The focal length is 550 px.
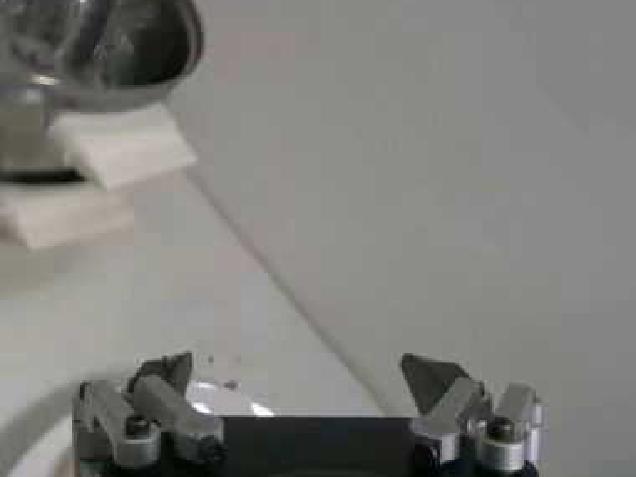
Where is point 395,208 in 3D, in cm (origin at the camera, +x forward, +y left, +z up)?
(57.2, -7.8, 3.1)

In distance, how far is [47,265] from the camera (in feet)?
1.404

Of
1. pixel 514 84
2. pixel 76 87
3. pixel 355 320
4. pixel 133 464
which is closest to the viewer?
pixel 133 464

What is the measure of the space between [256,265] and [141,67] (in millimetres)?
260

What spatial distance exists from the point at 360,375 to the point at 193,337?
20.5cm

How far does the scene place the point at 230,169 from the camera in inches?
26.04

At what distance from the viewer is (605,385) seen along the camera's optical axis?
1.710 ft

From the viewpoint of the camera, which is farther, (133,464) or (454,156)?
(454,156)

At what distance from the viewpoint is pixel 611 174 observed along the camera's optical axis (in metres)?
0.458

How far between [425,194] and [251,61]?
24.5cm

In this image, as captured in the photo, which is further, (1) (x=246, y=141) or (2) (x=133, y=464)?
(1) (x=246, y=141)

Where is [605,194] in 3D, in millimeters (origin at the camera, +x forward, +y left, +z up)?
(466, -233, 36)

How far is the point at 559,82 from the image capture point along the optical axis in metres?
0.458

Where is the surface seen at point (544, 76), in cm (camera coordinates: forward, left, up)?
(46.2, -18.4, 13.3)

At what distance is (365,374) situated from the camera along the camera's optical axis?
60.9 centimetres

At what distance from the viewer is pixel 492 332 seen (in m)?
0.559

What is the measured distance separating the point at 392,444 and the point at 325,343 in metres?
0.439

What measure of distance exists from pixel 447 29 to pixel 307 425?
425 mm

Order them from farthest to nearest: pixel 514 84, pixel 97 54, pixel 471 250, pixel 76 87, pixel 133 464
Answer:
pixel 471 250, pixel 514 84, pixel 97 54, pixel 76 87, pixel 133 464

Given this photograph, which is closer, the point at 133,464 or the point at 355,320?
the point at 133,464

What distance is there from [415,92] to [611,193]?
0.613ft

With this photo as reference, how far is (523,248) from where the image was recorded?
513 mm

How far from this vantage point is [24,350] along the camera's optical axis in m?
0.379
